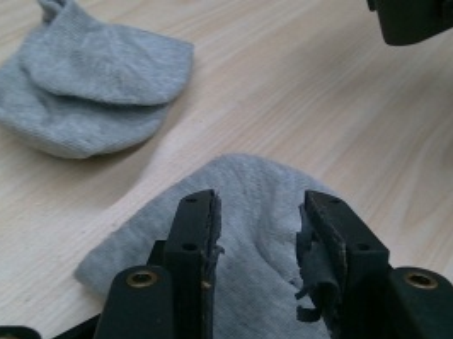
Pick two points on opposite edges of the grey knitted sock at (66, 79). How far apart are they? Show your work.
Actual size ≈ 7.4 cm
Edges: (8, 58), (165, 115)
Size in pixels = √((165 - 8)² + (115 - 58)²) = 167 px
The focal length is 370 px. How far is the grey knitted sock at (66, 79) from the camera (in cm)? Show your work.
Distance = focal length × actual size / size in pixels = 370 × 7.4 / 167 = 16.4 cm
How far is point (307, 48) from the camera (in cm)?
22.2
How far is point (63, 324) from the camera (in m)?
0.12
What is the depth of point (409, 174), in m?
0.18
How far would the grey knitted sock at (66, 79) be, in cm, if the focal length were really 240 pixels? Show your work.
Distance = focal length × actual size / size in pixels = 240 × 7.4 / 167 = 10.6 cm
